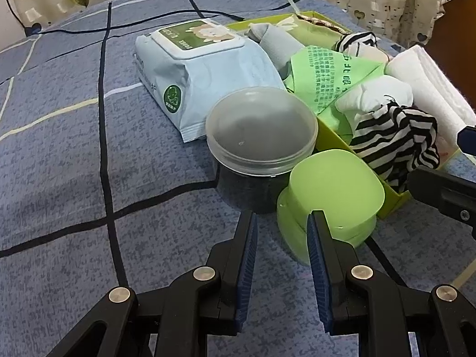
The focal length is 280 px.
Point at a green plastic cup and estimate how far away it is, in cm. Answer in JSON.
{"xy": [329, 198], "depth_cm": 13.8}
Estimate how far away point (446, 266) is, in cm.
16.9
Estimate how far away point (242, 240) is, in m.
0.093
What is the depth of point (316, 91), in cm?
24.5
